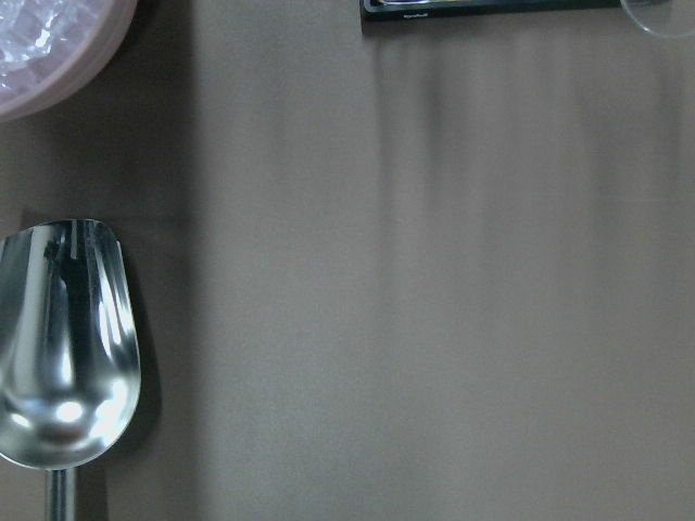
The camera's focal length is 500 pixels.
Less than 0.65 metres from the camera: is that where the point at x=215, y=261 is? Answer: yes
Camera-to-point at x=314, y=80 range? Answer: Around 0.325 metres.
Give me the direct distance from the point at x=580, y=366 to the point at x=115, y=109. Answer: 0.362 metres or so.
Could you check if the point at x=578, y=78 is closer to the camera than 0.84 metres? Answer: yes
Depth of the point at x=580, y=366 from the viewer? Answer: Looks like 0.363 metres.
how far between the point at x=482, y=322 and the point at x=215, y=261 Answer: Around 0.189 metres.
